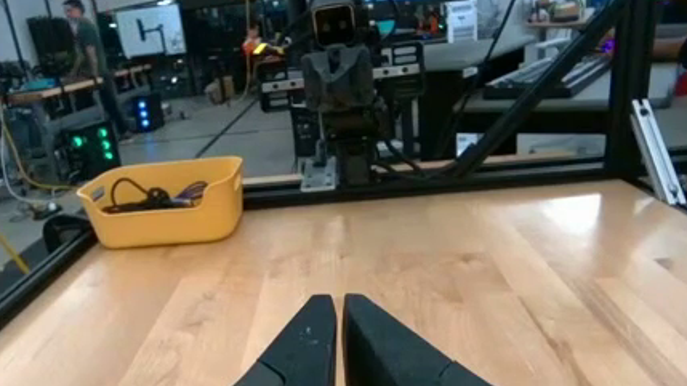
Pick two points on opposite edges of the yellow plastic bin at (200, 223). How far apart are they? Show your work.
Real size ≈ 19.5 cm
Edge pixels: (85, 211), (240, 197)
Size in pixels = √((240 − 85)² + (211 − 197)²) = 156 px
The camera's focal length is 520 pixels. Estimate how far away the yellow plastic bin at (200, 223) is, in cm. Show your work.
Depth = focal length × real size / size in pixels = 520 × 19.5 / 156 = 65.0 cm
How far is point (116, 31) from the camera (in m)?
5.271
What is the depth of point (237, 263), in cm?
59.4
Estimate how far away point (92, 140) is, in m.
4.840
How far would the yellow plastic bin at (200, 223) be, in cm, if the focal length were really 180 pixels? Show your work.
Depth = focal length × real size / size in pixels = 180 × 19.5 / 156 = 22.5 cm
